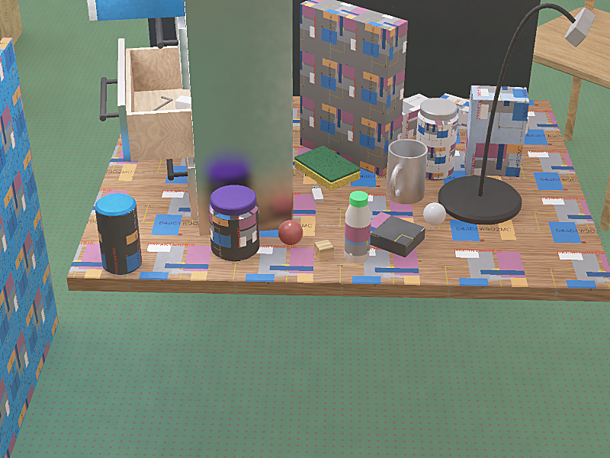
What distance separates the spot at pixel column 169, row 166 from the camera in cm? Digits only.
186

Which is farther out, the jar near column 234, row 223 or the sponge near column 327, row 168?
sponge

How much distance separates the camera from the ball near column 435, row 214 in cm? Digits only.
182

Are the camera and the spot at pixel column 320, row 97 less than 350 centimeters apart? (yes/no)
Yes

How long would a straight line from the spot at pixel column 315, row 134 to the jar near column 234, row 223 be in cm? Digits only.
41

Tell me the distance between the camera and the cube near column 324, row 250. (Unit: cm) Digits only.
174

how far between the sponge near column 327, row 168 and the ball near column 435, row 214
(Unit: cm) Digits only.
25

Compare the depth of the spot at pixel column 359, row 153 and the spot at pixel column 85, row 413; which is closer to the camera?
spot at pixel column 359, row 153

